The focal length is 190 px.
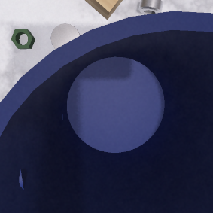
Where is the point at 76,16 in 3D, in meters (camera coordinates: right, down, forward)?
(-0.022, -0.064, 0.132)

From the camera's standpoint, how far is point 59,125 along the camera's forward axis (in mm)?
113

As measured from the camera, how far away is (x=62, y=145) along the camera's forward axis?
0.108 metres

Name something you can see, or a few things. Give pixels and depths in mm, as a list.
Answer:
- mug (138, 141): 151 mm
- coin (63, 35): 132 mm
- nut (17, 36): 130 mm

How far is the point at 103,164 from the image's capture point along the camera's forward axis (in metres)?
0.131

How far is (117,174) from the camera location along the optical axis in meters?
0.122

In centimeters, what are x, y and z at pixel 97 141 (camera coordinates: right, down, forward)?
(-0.7, 2.8, 14.9)

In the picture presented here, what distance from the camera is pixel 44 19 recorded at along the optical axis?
0.131 meters

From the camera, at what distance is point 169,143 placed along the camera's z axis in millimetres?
124

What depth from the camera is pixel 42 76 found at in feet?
0.105

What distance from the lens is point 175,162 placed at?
0.108 metres
